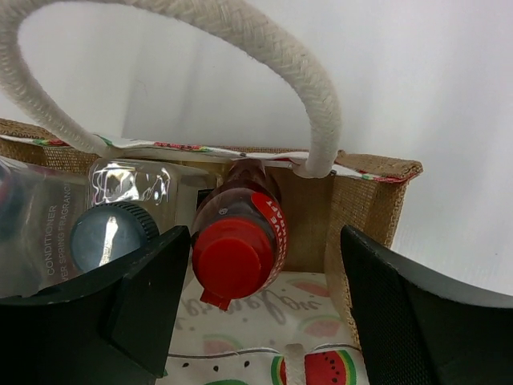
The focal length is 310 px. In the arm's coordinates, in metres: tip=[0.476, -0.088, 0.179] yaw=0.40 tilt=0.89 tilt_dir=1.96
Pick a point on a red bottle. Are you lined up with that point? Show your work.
Red bottle: at (237, 245)
Where the gripper would land if it went straight down: (262, 233)
Offset right in the image ≈ -0.009 m
Offset up in the image ≈ 0.001 m
Image right, in the arm's axes = (cos(yaw), sin(yaw)) = (cos(0.40), sin(0.40)) = (0.921, 0.389)
Image up, in the arm's axes = (-sin(yaw), cos(yaw)) = (-0.389, 0.921)
Move = offset right · image right + offset up · image up = -0.009 · (0.921, 0.389) + 0.001 · (-0.389, 0.921) = (-0.009, -0.003) m
New position = tip + move = (0.476, -0.088) + (-0.009, -0.003) = (0.467, -0.091) m
Distance to move = √((-0.009)² + (-0.003)²) = 0.009 m
Lined up (within 0.02 m)? 0.009 < 0.02, so yes
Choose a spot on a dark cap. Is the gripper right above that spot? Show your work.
Dark cap: at (109, 233)
Where the gripper would land if it went straight down: (262, 233)
Offset right in the image ≈ -0.063 m
Offset up in the image ≈ 0.003 m
Image right, in the arm's axes = (cos(yaw), sin(yaw)) = (cos(0.40), sin(0.40)) = (0.921, 0.389)
Image up, in the arm's axes = (-sin(yaw), cos(yaw)) = (-0.389, 0.921)
Move = offset right · image right + offset up · image up = -0.063 · (0.921, 0.389) + 0.003 · (-0.389, 0.921) = (-0.059, -0.022) m
New position = tip + move = (0.476, -0.088) + (-0.059, -0.022) = (0.417, -0.110) m
Distance to move = √((-0.059)² + (-0.022)²) = 0.063 m
Lined up (within 0.02 m)? 0.063 ≥ 0.02, so no
